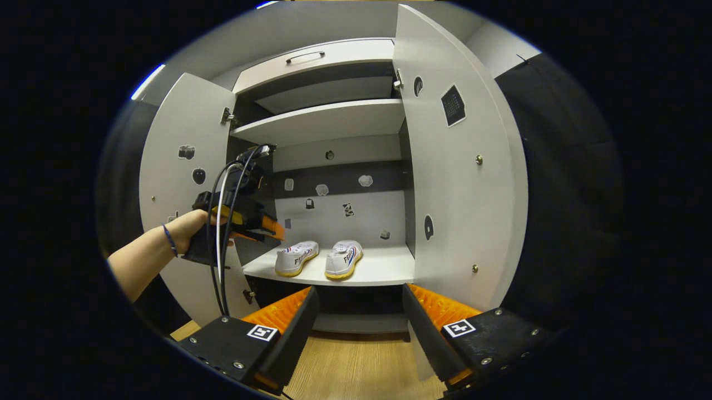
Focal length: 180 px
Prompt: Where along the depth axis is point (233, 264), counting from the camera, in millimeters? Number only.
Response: 384

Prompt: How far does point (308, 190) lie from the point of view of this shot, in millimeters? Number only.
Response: 656

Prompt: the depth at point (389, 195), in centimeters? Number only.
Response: 63.1

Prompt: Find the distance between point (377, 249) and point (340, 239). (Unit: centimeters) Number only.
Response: 15.9

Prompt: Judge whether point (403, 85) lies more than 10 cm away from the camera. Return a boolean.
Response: true

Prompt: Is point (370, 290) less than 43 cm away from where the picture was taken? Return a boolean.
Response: false

